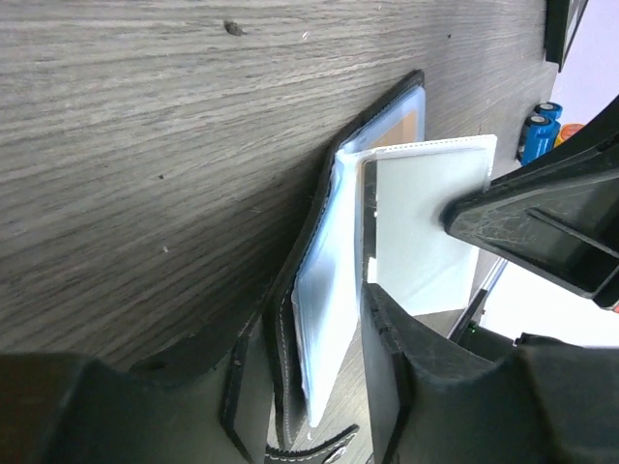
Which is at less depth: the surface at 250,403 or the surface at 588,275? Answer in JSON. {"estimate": "surface at 250,403"}
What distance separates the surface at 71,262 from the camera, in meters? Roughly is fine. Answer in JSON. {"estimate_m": 0.09}
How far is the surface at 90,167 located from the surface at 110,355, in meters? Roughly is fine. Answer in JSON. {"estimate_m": 0.05}
